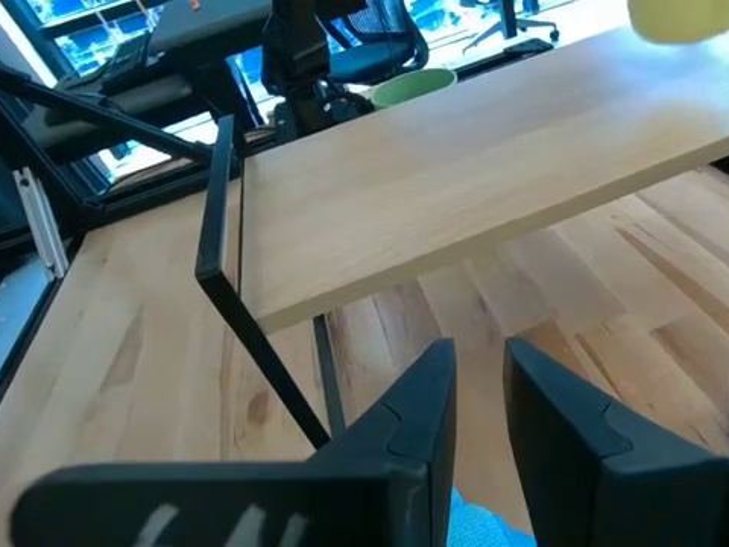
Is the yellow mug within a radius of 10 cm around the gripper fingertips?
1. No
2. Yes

1

